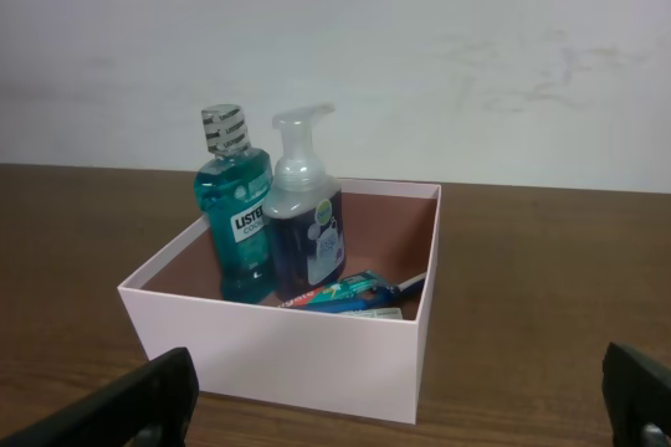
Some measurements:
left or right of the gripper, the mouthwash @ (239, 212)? Left.
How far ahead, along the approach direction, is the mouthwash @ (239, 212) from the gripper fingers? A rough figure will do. Approximately 9 inches.
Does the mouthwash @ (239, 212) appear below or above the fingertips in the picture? Above.
